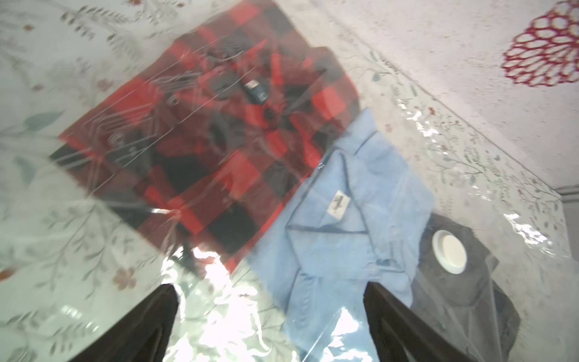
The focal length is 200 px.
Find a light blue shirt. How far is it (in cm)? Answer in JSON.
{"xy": [316, 258], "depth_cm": 23.9}
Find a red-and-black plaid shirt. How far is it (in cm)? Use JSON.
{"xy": [206, 141], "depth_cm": 22.4}
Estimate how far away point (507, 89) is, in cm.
40.0
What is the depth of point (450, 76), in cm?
41.2
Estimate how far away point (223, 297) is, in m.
0.201
